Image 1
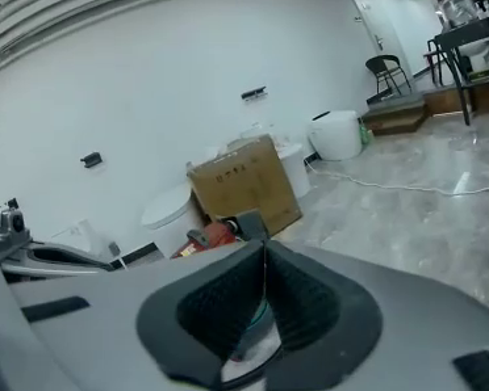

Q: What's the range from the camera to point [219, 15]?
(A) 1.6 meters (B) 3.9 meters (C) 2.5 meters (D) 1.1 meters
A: (A)
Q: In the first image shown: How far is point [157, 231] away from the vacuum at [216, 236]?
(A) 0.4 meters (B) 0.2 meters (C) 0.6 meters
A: (C)
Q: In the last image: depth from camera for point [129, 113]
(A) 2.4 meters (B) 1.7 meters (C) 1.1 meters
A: (B)
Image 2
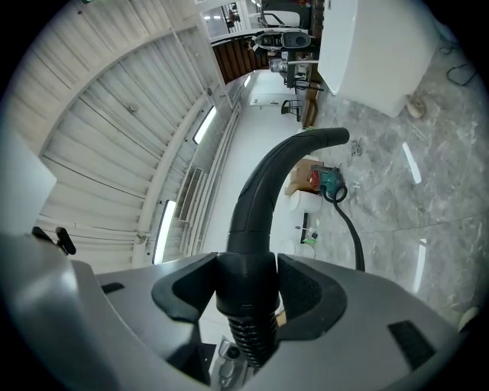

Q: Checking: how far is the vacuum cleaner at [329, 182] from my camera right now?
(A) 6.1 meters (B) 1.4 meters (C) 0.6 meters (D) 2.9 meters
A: (B)
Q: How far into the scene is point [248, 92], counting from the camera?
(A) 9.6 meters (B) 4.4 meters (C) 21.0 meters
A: (B)
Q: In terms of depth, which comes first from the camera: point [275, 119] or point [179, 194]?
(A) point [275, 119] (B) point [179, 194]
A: (B)
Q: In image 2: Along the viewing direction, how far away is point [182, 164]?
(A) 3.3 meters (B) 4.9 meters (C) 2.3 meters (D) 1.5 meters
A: (C)
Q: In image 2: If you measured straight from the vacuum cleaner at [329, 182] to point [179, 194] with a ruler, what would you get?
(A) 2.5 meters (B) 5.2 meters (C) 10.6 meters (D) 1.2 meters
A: (A)
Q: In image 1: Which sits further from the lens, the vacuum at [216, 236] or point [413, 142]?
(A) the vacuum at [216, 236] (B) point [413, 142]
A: (B)
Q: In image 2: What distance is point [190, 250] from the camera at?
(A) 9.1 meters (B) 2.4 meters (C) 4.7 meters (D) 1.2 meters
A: (B)
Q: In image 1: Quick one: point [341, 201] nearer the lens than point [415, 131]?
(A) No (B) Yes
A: (B)
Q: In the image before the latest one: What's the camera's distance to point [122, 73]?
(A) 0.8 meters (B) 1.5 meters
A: (B)
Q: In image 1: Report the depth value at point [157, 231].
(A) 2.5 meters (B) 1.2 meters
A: (B)
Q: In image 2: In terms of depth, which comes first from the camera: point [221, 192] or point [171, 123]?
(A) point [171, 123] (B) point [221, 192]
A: (A)
